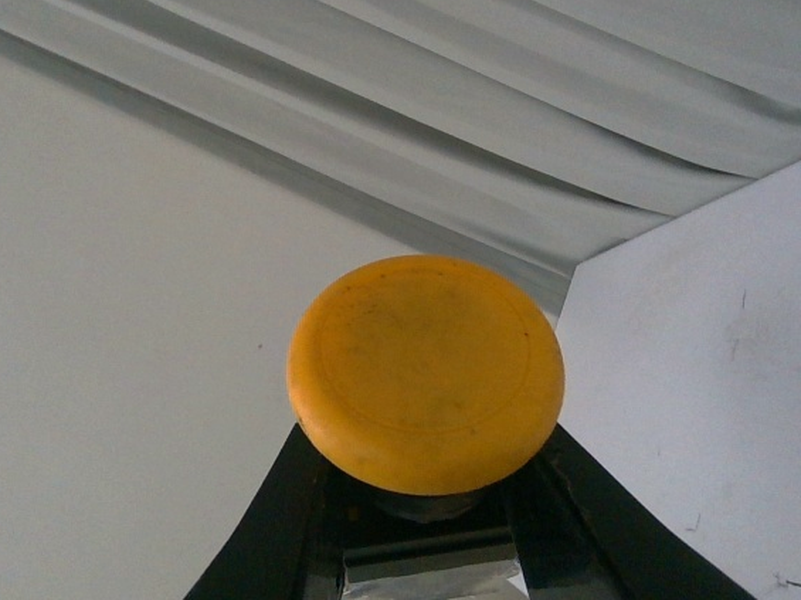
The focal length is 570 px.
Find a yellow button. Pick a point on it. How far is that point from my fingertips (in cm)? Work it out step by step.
Where the fingertips would meet: pixel (392, 393), depth ≈ 10.0 cm
Yellow button: pixel (426, 369), depth ≈ 7.0 cm
Ahead = object depth − fingertip depth = 7.0 − 10.0 = -3.0 cm
Right of the fingertips ≈ 0.2 cm
Down from the fingertips ≈ -1.0 cm
Total distance = √(ahead² + right² + down²) = √((-3.0)² + 0.2² + (-1.0)²) = 3.2 cm
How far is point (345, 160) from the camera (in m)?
0.784
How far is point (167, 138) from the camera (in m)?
0.837
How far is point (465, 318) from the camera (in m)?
0.074
